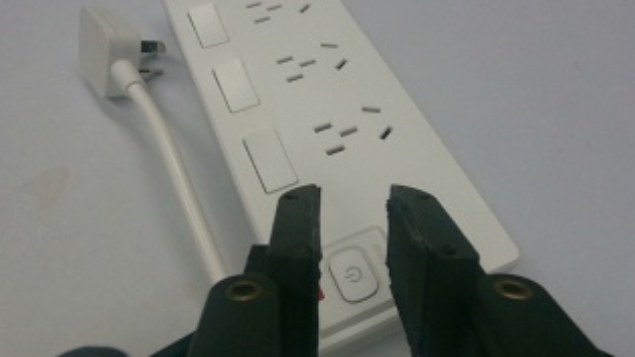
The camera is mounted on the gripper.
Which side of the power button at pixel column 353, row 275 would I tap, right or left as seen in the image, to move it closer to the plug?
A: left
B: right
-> B
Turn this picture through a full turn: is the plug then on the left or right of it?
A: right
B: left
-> B
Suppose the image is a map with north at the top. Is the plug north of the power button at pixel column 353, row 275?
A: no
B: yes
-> B
